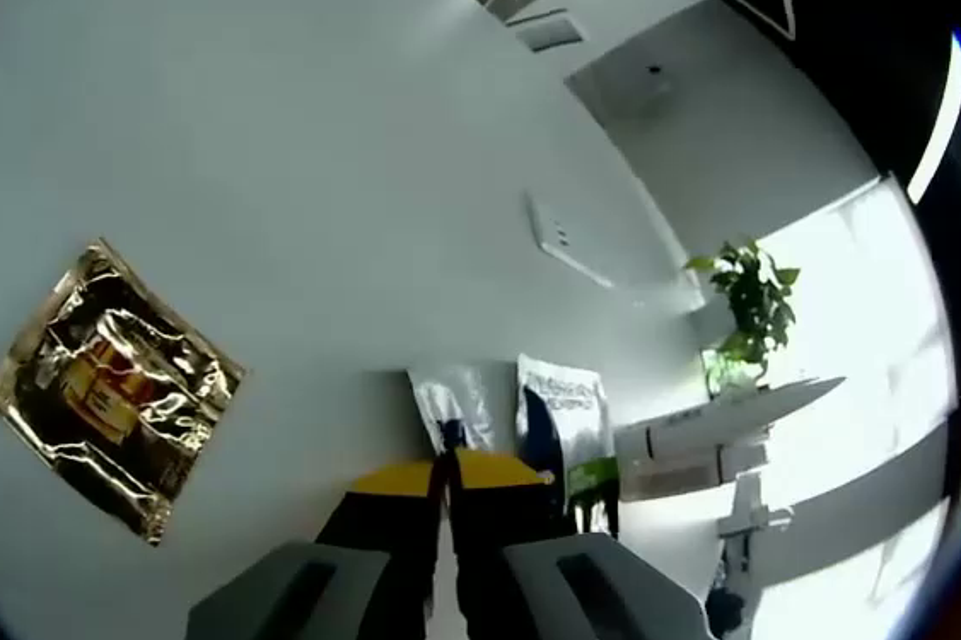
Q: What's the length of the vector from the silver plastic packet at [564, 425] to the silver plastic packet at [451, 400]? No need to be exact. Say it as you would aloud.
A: nine centimetres
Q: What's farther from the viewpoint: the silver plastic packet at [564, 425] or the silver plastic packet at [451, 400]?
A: the silver plastic packet at [564, 425]
